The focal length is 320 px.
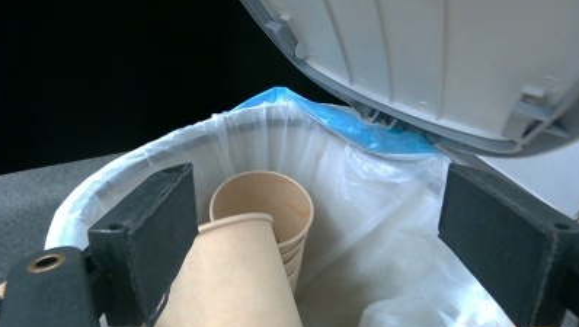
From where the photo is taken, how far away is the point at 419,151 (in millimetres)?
206

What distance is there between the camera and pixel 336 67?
0.223m

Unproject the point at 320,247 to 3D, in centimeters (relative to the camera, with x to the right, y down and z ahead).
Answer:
(2.9, 7.8, 29.4)

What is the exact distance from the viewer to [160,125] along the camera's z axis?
0.886 m

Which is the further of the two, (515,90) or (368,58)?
(368,58)

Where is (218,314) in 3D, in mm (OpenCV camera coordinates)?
(-28, 60, 125)

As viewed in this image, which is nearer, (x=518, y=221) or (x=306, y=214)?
(x=518, y=221)

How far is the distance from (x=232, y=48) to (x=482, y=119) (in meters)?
0.707

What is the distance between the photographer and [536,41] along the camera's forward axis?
10.9 cm

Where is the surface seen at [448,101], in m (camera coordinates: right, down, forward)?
(0.087, -0.034, 0.172)

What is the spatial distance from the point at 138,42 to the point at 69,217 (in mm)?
683

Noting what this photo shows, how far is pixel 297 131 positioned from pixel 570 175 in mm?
1432

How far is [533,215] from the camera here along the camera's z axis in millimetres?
67

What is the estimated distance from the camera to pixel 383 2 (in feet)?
0.467

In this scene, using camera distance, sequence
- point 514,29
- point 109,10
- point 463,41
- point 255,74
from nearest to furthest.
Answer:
point 514,29, point 463,41, point 109,10, point 255,74

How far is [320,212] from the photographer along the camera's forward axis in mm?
287

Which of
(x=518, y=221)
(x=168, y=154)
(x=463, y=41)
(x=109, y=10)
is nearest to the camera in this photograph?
(x=518, y=221)

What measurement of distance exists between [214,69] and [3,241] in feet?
3.271

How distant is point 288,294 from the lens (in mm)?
147

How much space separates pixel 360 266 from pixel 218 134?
6.11 inches

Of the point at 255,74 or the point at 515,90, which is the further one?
the point at 255,74

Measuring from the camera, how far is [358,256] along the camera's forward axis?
10.22 inches

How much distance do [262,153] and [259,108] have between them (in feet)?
0.128
